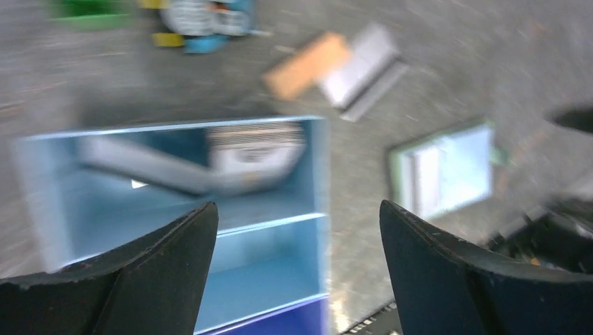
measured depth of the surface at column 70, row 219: 7.7 inches.
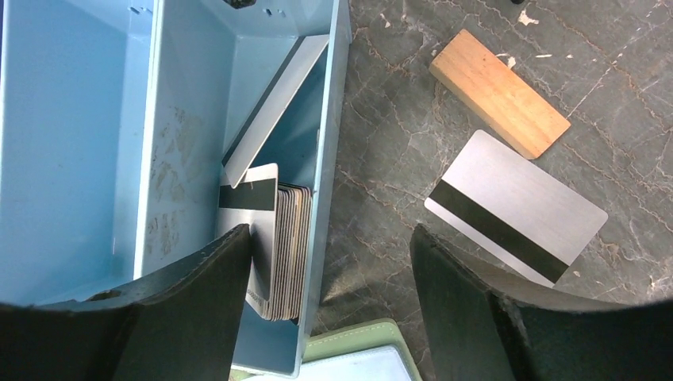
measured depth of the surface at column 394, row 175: 7.9 inches.
